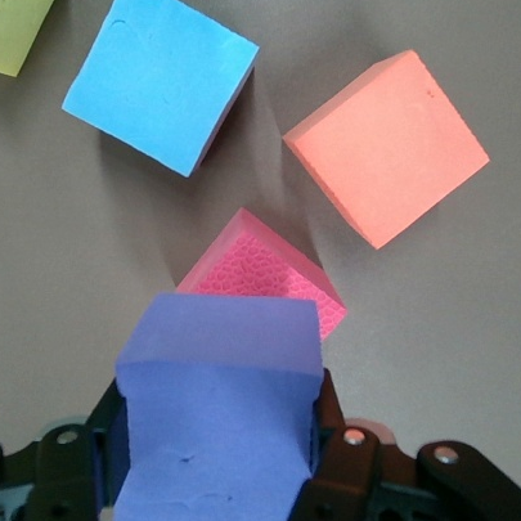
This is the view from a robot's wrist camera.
Query: Would an on-camera flash light the red block @ [265, 283] less strongly than the purple block @ [219, 409]?
Result: yes
Query: If this photo were rotated 90 degrees clockwise, would the red block @ [265, 283] be above or below the orange block @ [387, 146]?
Result: above
Query: Which side of the orange block @ [387, 146] is the inner side, facing the red block @ [265, 283], in the image, left or right?
Result: left
Query: Applying a synthetic depth-of-field filter focused right near the lens, which would lose less detail, the purple block @ [219, 409] or the light blue block @ [160, 73]?
Result: the purple block
